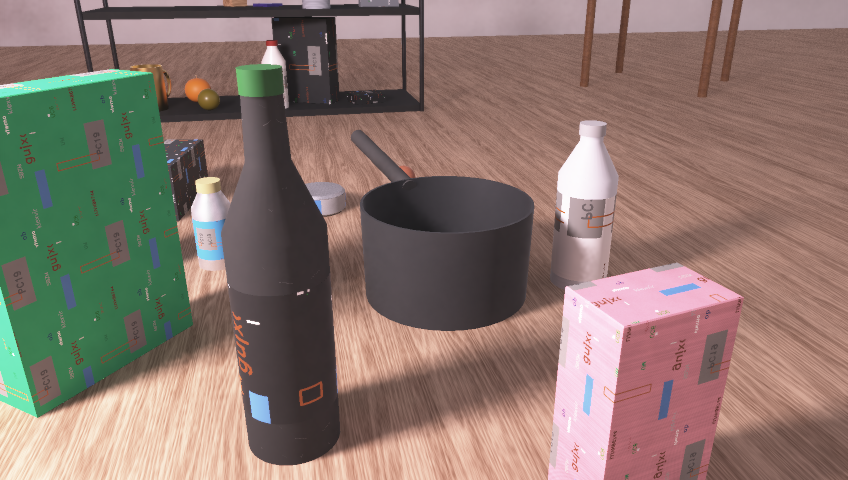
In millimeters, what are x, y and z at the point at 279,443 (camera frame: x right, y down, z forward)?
(-112, 158, 499)

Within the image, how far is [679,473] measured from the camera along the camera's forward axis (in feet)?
1.474

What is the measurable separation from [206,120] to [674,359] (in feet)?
5.037

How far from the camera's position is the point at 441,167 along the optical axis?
1.283m

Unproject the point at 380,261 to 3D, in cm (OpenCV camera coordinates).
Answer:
(-4.7, 2.3, 70.1)

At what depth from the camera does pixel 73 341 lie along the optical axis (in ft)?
1.903

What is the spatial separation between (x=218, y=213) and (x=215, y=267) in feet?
0.243

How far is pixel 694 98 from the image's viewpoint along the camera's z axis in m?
1.976

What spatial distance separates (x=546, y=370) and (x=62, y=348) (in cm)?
44.5

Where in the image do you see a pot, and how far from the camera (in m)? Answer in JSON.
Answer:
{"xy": [443, 262], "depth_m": 0.664}

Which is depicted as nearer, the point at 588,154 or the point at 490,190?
the point at 588,154

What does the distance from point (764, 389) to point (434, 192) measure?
436 mm

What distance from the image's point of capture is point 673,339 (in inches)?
15.56

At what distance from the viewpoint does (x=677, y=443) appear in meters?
0.436

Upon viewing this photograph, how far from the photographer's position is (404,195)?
82.6 cm

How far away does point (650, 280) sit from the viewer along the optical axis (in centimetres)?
43.0

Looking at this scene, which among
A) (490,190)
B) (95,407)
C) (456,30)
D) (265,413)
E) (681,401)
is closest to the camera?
(681,401)

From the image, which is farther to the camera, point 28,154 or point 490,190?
point 490,190
